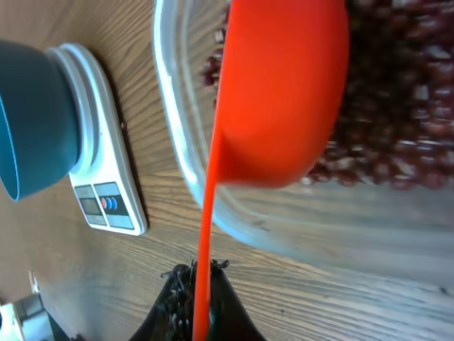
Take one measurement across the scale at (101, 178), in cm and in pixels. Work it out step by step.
Actual span ≈ 21.0 cm
Opposite edges: (65, 44), (116, 231)
Apparent span = √((116 − 65)² + (231 − 44)²) = 194 px
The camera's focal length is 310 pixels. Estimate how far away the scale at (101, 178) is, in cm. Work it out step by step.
Depth = focal length × actual span / apparent span = 310 × 21.0 / 194 = 33.6 cm
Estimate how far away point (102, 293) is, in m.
0.502
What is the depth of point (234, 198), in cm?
21.9
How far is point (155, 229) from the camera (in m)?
0.319
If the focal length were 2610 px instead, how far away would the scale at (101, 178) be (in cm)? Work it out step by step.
Depth = focal length × actual span / apparent span = 2610 × 21.0 / 194 = 282.5 cm
